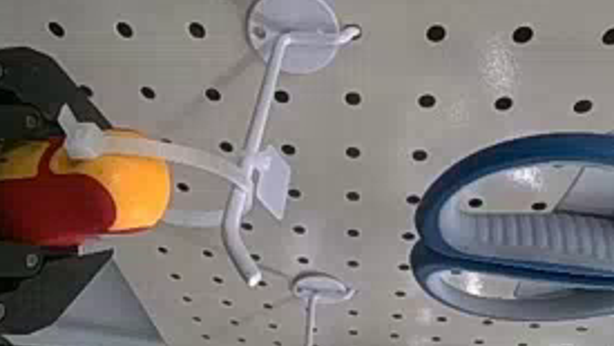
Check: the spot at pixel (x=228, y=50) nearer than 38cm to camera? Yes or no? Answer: Yes.
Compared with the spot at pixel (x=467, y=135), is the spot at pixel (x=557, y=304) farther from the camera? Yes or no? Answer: No.
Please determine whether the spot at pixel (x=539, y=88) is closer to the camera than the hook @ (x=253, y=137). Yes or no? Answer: No.
